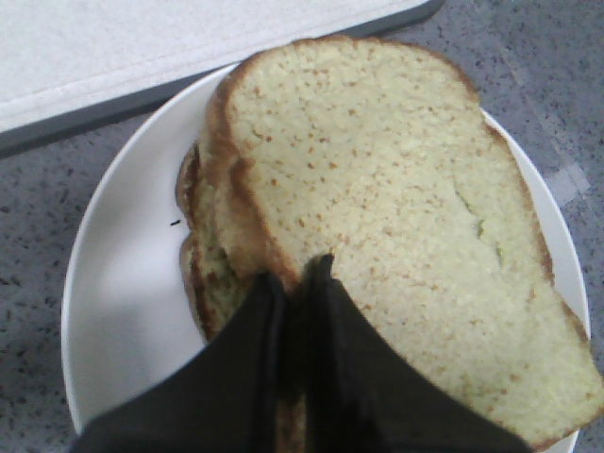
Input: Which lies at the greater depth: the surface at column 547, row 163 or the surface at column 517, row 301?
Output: The surface at column 547, row 163 is the farther one.
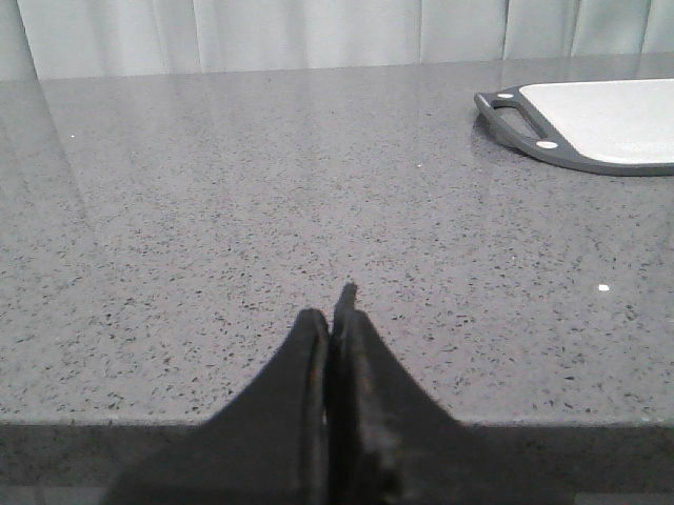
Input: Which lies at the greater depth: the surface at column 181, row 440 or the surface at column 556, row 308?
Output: The surface at column 556, row 308 is the farther one.
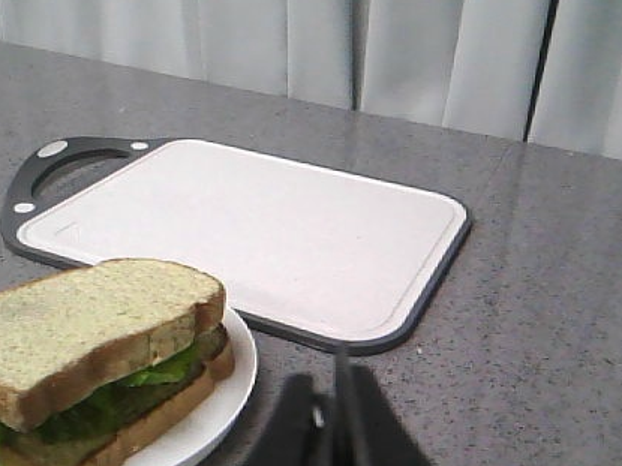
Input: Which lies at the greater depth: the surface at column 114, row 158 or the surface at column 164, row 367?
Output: The surface at column 114, row 158 is the farther one.
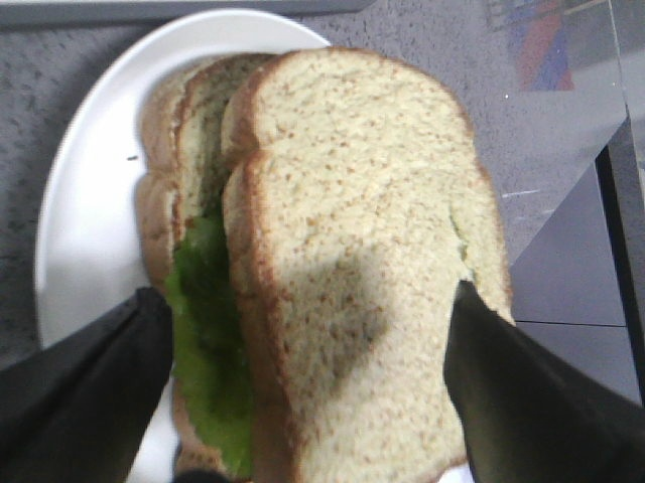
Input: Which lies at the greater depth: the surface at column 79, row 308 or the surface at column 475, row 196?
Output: The surface at column 475, row 196 is the farther one.
